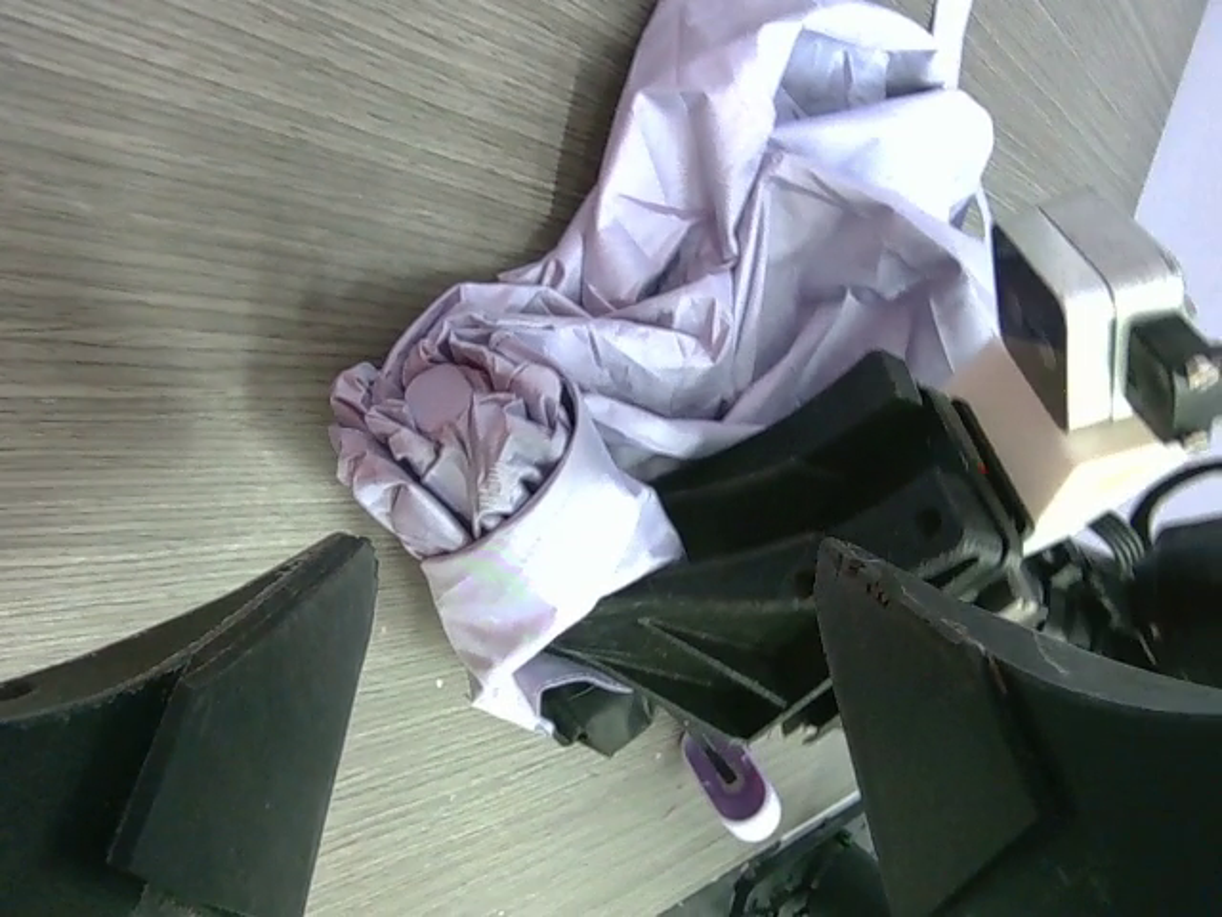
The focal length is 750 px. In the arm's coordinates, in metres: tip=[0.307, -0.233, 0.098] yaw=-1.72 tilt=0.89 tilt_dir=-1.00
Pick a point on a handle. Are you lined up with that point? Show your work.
Handle: at (732, 789)
Where the gripper would land if lowered straight down: (480, 498)
Error right in the image ~ 0.134 m
Error up in the image ~ -0.183 m
Image right, in the arm's axes = (cos(yaw), sin(yaw)) = (cos(-1.72), sin(-1.72)) = (-0.149, -0.989)
Image up, in the arm's axes = (-sin(yaw), cos(yaw)) = (0.989, -0.149)
Move = error right * image right + error up * image up = 0.134 * (-0.149, -0.989) + (-0.183) * (0.989, -0.149) = (-0.201, -0.105) m
Goal = tip + move = (0.307, -0.233) + (-0.201, -0.105) = (0.106, -0.338) m
Distance to move = sqrt((-0.201)**2 + (-0.105)**2) = 0.227 m
Lined up (within 0.02 m)? 0.227 >= 0.02, so no
